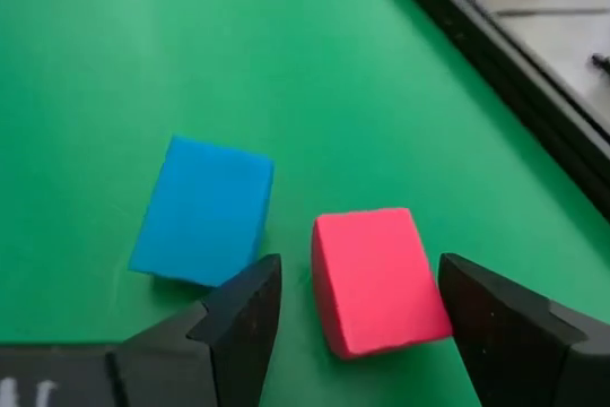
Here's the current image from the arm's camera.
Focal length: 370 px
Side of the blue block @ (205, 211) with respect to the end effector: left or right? left
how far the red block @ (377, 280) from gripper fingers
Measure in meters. 0.014
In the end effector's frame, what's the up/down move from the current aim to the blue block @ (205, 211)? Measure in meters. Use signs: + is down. -0.020
